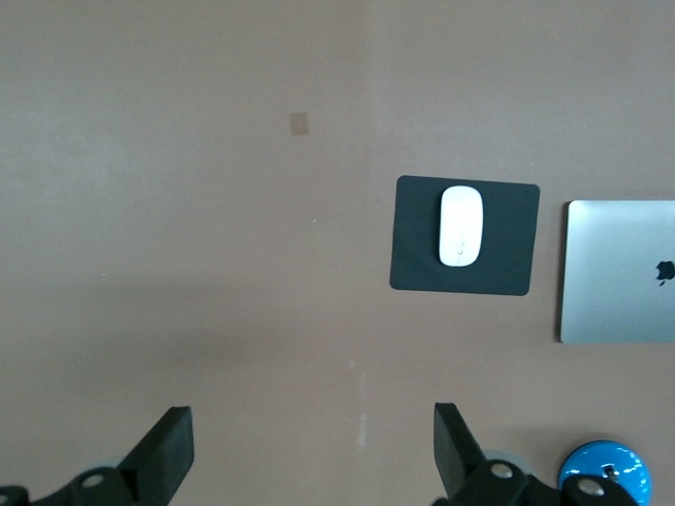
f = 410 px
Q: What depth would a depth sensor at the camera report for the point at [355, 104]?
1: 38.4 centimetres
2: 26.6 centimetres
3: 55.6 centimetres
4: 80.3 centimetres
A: 3
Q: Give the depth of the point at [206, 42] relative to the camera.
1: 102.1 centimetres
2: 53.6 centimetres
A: 2
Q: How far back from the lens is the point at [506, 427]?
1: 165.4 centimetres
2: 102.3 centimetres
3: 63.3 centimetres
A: 3
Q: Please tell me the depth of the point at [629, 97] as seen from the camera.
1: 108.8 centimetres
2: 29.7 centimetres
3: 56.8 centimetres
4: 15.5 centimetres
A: 3
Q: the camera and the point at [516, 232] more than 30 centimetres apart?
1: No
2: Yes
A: 2
